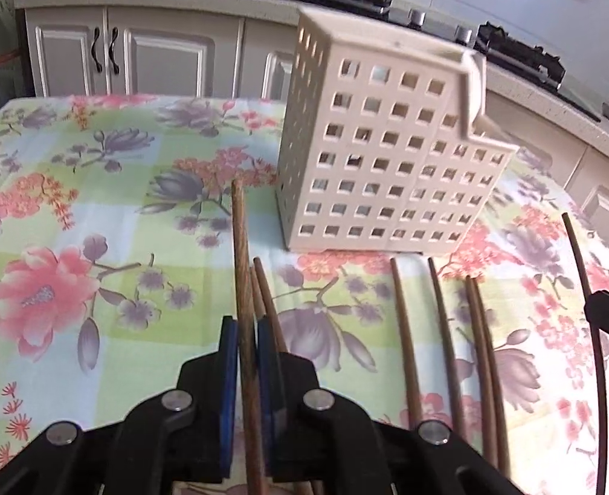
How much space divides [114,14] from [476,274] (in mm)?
922

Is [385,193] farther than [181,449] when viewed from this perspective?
Yes

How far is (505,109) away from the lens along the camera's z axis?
0.597 meters

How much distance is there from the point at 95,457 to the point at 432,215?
9.62 inches

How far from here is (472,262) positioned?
29.7 cm

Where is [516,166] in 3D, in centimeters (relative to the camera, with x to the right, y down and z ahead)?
(32.1, -11.5, 48.3)

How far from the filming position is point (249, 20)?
0.640 meters

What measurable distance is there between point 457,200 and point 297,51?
14.8cm

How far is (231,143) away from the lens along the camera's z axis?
1.143 feet

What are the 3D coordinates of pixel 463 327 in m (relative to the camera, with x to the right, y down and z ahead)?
(0.114, 0.056, 0.243)

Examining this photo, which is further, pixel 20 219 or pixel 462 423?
pixel 20 219

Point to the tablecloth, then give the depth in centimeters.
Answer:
(7, 214), 22.1 centimeters

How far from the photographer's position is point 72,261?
0.687 feet

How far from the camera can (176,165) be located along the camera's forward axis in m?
0.306

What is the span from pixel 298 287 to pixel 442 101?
143 millimetres

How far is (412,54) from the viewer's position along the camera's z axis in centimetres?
16.3

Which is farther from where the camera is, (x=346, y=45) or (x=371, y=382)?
(x=371, y=382)

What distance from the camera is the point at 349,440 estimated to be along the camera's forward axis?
0.069 m
